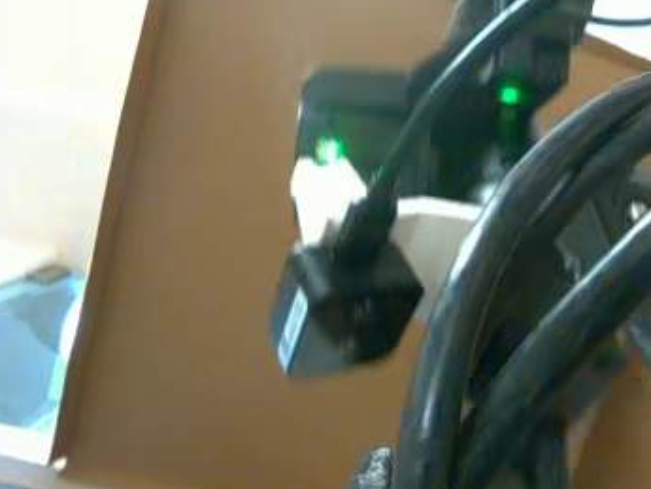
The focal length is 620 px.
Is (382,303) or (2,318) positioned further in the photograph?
(2,318)

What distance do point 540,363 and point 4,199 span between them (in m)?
2.741

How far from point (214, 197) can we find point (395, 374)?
1.249 ft

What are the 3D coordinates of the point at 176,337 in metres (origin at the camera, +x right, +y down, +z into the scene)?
(-0.218, 0.140, 0.966)

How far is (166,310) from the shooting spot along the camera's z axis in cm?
95.7

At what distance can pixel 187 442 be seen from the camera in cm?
100.6

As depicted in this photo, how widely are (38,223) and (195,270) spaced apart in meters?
1.816

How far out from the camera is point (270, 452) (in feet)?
3.283

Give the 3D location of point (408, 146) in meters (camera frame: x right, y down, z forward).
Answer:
(0.035, -0.041, 0.257)

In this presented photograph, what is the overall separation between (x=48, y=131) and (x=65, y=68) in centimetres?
23.7

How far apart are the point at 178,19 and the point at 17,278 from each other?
1803 millimetres

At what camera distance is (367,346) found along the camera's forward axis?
0.222 m

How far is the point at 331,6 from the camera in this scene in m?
0.843

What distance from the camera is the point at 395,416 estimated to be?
3.185 ft

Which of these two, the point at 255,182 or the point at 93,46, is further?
the point at 93,46

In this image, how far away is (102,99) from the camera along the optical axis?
2.416 metres

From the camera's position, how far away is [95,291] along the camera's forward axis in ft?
3.143

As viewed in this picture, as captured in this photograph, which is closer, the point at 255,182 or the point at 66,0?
the point at 255,182

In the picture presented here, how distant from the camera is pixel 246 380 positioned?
0.975 m

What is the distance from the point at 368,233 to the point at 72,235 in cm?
250.4

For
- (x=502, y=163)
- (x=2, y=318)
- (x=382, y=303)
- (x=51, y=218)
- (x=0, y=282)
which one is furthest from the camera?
(x=2, y=318)

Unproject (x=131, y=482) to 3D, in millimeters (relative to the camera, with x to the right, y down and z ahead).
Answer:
(-304, 380, 1026)

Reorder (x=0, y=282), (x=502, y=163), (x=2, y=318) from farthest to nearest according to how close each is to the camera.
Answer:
1. (x=2, y=318)
2. (x=0, y=282)
3. (x=502, y=163)
